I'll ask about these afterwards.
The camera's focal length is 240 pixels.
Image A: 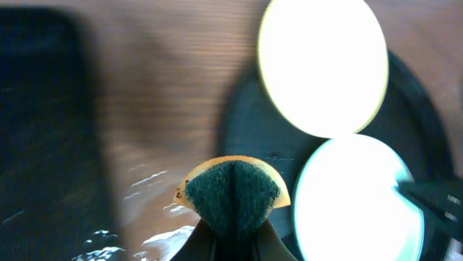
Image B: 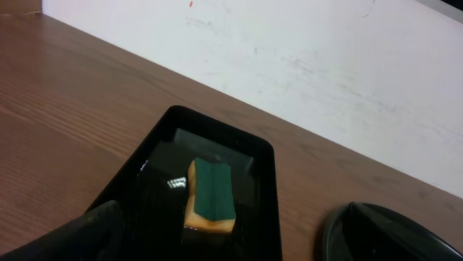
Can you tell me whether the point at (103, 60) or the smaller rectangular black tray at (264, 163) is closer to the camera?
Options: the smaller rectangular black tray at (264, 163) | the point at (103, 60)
the smaller rectangular black tray at (264, 163)
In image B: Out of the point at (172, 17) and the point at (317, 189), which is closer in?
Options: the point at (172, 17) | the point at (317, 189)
the point at (317, 189)
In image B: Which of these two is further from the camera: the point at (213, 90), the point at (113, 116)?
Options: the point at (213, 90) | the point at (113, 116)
the point at (213, 90)
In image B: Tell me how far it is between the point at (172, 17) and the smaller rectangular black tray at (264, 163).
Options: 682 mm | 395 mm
395 mm
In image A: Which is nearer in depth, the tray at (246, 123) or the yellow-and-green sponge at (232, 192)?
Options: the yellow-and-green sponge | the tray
the yellow-and-green sponge
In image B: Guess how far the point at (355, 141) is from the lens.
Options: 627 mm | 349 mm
627 mm
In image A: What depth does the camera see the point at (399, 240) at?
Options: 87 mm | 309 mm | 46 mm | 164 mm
309 mm
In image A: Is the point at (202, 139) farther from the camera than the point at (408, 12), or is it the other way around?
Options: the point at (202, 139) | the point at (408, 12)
the point at (408, 12)
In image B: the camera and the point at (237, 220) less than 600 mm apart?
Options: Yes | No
Yes
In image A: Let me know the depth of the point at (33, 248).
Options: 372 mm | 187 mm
187 mm
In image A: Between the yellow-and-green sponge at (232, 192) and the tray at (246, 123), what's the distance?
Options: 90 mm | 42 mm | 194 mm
194 mm
